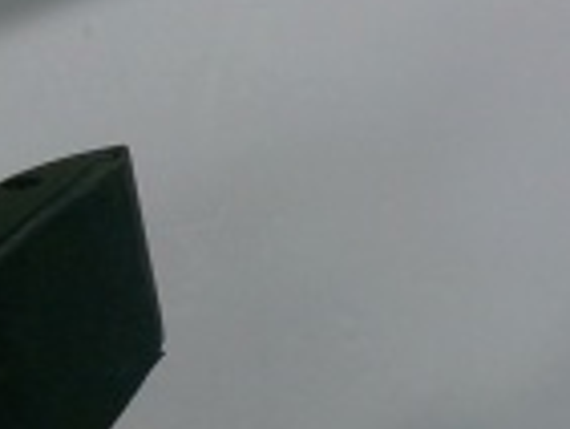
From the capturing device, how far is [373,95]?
194mm

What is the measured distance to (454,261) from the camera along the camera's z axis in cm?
16.8

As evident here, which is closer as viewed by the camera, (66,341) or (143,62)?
(66,341)

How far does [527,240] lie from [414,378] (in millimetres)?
37

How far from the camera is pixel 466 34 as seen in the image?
0.204 meters

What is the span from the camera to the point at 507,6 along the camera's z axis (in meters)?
0.209

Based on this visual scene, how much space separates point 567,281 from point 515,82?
5.3cm

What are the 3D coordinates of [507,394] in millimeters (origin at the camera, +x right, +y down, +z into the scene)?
(39, 32, 151)

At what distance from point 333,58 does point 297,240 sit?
1.96 inches

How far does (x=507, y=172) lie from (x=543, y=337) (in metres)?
0.039

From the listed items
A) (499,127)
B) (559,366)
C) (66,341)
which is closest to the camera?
(66,341)

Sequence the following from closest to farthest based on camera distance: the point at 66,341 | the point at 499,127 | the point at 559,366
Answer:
the point at 66,341 → the point at 559,366 → the point at 499,127

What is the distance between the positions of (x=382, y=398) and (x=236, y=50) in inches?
3.53

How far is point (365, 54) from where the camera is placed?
0.202 m

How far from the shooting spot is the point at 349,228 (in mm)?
174

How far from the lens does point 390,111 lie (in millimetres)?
192

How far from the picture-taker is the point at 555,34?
0.665 ft

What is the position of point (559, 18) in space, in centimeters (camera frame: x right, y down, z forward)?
(6.7, -4.8, 20.6)

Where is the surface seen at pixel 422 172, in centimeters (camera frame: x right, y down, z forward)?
(2.9, -0.9, 18.1)

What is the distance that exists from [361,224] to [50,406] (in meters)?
0.099

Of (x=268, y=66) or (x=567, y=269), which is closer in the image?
(x=567, y=269)

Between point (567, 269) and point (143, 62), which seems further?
point (143, 62)

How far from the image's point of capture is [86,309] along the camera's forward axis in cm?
8.8
